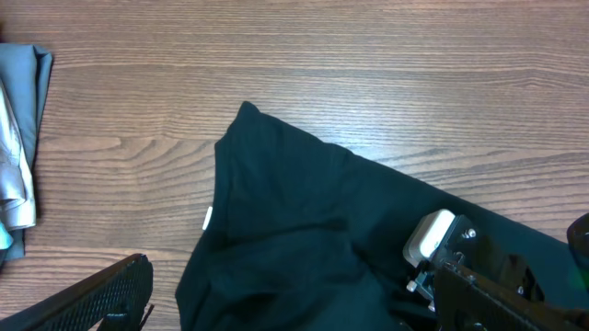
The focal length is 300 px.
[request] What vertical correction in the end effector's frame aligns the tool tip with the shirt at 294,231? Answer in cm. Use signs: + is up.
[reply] -13.5
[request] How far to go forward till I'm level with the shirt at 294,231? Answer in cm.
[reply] 19.1
